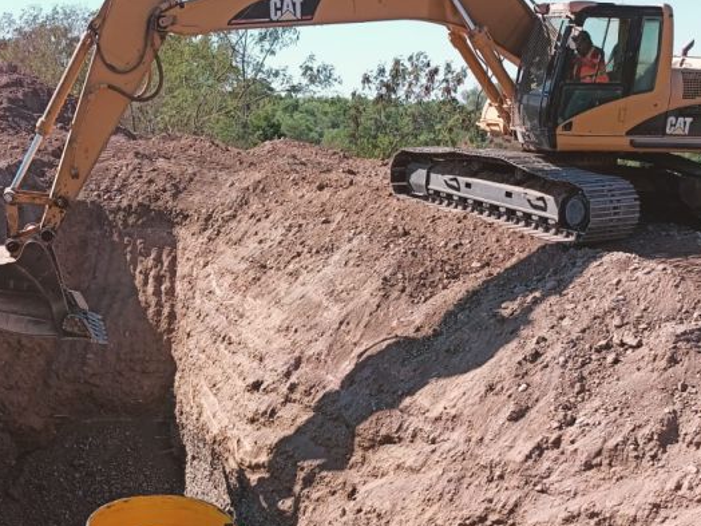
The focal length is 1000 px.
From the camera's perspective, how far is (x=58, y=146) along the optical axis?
1423 centimetres

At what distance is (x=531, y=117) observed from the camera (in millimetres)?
10106

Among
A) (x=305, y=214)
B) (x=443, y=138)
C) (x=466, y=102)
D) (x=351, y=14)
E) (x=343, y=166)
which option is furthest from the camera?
(x=466, y=102)

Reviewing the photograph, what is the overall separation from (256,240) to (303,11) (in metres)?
3.33

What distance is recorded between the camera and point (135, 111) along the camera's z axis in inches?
989

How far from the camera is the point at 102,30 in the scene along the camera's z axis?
8.29 meters

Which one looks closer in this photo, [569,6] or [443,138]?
[569,6]

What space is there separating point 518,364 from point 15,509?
20.6ft

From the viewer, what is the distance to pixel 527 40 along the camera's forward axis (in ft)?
34.1

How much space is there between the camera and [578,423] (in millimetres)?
7286

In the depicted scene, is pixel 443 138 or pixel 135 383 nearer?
pixel 135 383

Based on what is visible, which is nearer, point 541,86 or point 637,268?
point 637,268

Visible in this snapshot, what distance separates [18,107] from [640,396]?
11.8 meters

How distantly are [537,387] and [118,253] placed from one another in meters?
6.73

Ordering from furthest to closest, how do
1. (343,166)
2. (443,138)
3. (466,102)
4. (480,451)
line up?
(466,102) → (443,138) → (343,166) → (480,451)

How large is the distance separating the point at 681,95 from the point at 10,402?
26.2 feet

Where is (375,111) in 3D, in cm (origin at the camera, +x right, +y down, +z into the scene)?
(68, -425, 2843)

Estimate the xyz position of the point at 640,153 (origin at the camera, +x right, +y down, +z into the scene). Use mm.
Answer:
(2932, -1120, 10581)

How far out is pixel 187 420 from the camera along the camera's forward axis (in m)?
11.5

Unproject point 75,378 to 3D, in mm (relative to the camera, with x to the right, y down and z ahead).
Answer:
(-3327, 1397, 11936)

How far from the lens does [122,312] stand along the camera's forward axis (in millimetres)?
12254

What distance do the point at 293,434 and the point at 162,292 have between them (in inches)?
157

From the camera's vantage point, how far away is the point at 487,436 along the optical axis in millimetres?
7589
